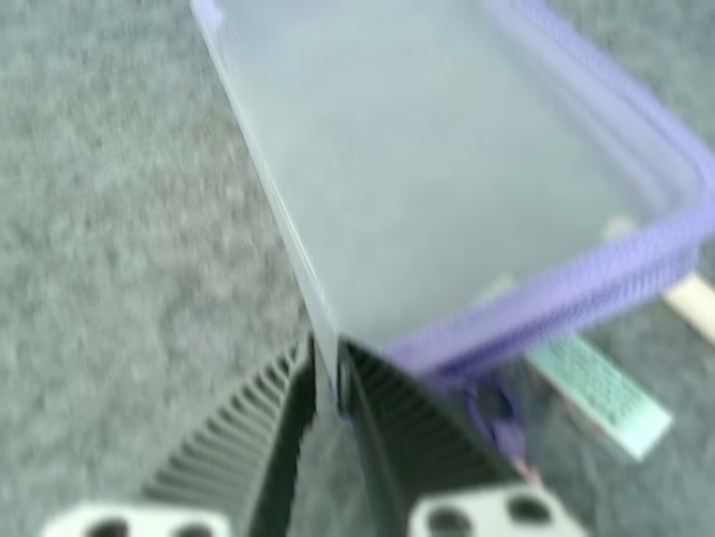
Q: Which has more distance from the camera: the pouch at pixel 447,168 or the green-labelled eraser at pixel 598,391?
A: the pouch
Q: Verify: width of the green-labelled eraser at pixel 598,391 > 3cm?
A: no
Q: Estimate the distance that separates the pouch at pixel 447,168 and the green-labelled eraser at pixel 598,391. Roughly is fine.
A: 10cm
